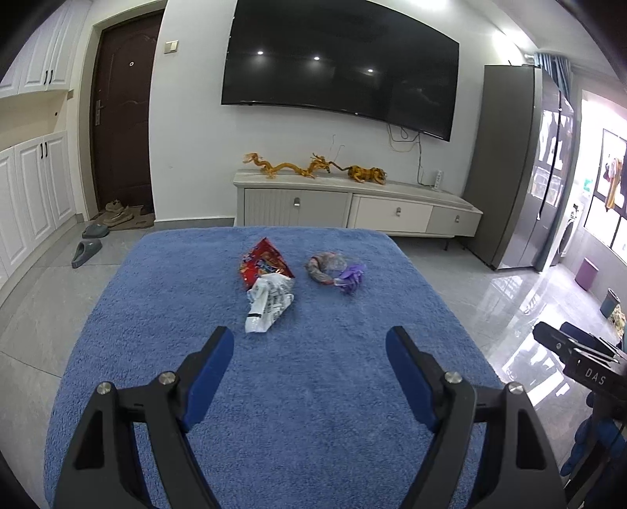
The TV cabinet at (352, 204) is how far from the camera?
a) 132.1 centimeters b) 71.5 centimeters
a)
Estimate the distance between the camera and the blue towel-covered table at (261, 405).
a) 31.1 centimeters b) 20.7 centimeters
b)
Hey, which is nearer the camera, the red snack wrapper at (265, 263) or pixel (371, 458)?
a) the red snack wrapper at (265, 263) b) pixel (371, 458)
b)
Who's farther from the camera here, pixel (251, 139) or the crumpled white wrapper at (266, 303)?
a) pixel (251, 139) b) the crumpled white wrapper at (266, 303)
a)
How far off is pixel (297, 170) from whoever took this picture?
a) 131.3 centimeters b) 183.9 centimeters
a)
Please tell me the depth of pixel (205, 84) as seen from the camera.
a) 787.9 centimeters b) 395.3 centimeters c) 198.4 centimeters d) 99.5 centimeters
d)
camera to pixel (286, 289) longer than camera to pixel (366, 156)?
a) No b) Yes
a)
How far does the crumpled white wrapper at (266, 303) sit from the blue towel-covered table at (261, 405)?
a) 7.9 centimeters b) 21.0 centimeters c) 12.9 centimeters d) 34.3 centimeters
c)
